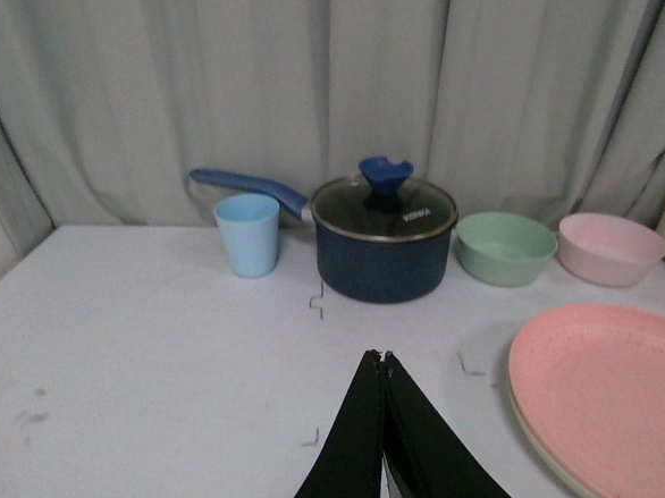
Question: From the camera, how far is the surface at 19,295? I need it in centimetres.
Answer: 52.8cm.

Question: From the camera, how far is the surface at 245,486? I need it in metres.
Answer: 0.331m.

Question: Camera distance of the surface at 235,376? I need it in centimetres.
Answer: 42.3cm.

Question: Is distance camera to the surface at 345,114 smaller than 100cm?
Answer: Yes.

